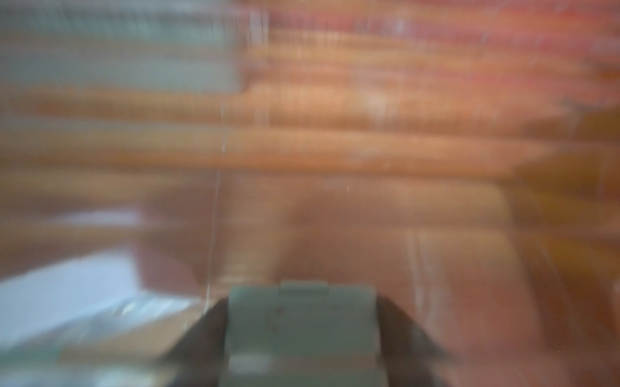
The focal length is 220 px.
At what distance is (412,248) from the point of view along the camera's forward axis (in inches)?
6.98

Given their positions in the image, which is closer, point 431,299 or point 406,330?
point 406,330

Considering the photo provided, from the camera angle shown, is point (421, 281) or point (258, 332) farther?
point (421, 281)

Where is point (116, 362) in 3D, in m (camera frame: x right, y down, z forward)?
(-0.118, 0.102, 0.136)

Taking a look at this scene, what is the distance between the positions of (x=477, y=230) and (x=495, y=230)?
16mm

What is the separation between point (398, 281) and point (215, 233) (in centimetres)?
14.7

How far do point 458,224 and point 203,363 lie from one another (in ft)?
0.672

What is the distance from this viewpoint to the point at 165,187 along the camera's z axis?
0.599ft

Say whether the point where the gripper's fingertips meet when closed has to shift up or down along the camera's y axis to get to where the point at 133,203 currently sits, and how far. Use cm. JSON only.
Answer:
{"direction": "up", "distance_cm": 3.9}

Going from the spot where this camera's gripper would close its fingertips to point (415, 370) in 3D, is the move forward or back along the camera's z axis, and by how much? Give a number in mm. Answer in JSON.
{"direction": "back", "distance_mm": 24}

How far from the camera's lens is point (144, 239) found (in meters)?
0.166

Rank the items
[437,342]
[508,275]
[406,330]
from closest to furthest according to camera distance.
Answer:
[406,330]
[437,342]
[508,275]

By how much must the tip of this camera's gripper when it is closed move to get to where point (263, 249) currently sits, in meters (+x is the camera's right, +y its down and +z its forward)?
(-0.032, -0.006, 0.074)

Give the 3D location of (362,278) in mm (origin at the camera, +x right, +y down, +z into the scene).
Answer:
(45, 64, 166)

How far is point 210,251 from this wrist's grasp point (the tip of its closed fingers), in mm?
101

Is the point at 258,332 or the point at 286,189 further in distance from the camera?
the point at 286,189

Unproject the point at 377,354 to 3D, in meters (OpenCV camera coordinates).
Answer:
(0.028, 0.059, 0.082)

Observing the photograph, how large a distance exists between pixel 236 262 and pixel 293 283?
84 millimetres

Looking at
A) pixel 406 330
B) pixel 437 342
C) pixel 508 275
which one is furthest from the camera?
pixel 508 275

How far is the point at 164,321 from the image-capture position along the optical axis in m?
0.147

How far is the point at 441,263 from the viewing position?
174 mm

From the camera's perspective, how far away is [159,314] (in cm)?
14.8

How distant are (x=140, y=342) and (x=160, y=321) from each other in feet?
0.048

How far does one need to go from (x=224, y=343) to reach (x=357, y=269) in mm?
110

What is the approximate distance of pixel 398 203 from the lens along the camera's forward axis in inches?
7.54

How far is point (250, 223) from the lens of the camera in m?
0.176

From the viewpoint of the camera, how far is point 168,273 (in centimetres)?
15.8
